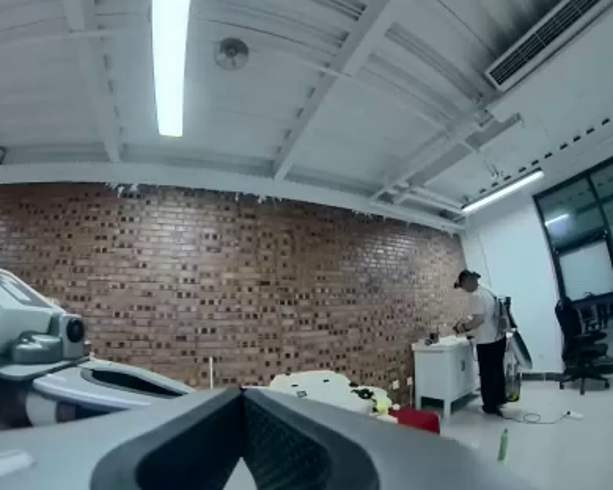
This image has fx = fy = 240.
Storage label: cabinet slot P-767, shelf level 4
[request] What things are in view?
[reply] Brick wall, ceiling lights, person, white cabinet, office chair, window, cable, gripper
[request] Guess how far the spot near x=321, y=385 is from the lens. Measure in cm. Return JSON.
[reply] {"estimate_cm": 95}
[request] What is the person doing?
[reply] Standing and working at a white cabinet
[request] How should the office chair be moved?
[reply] Hold it by the backrest and roll it slowly, keeping its wheels clear of the cable on the floor.
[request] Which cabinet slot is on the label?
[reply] The label gives cabinet slot P-767.
